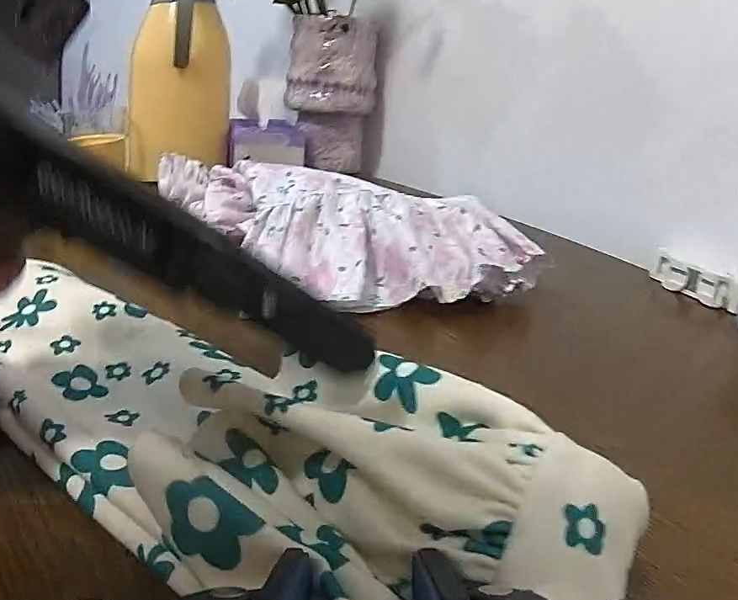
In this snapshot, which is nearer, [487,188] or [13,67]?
[13,67]

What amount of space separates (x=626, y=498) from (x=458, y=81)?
0.753 meters

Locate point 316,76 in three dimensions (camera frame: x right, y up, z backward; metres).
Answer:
(-0.073, 0.327, -0.877)

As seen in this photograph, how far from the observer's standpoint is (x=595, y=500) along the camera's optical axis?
151mm

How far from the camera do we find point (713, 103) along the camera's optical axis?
54.4cm

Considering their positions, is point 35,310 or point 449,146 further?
point 449,146

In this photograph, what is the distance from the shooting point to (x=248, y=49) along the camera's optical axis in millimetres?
1221

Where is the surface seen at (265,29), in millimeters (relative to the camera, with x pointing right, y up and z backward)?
(-200, 547, -1169)

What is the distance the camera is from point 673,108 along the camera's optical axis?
0.583 m

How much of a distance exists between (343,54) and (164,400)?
0.730m

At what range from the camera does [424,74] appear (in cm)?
86.7

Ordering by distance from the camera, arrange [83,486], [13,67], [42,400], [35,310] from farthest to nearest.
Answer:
[35,310], [42,400], [83,486], [13,67]

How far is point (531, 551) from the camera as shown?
0.139 metres

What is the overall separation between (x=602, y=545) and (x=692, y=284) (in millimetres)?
482

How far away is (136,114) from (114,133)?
4.0 cm

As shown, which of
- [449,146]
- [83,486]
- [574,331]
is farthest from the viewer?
[449,146]

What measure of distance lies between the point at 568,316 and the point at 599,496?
323 millimetres

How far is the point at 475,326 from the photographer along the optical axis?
0.421m

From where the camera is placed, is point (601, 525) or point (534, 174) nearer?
point (601, 525)

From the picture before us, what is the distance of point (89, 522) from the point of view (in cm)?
20.9

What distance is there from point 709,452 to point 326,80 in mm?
745

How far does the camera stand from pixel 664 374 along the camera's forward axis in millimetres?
381

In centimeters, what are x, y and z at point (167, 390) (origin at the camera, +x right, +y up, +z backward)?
(-8.8, -3.7, -26.4)
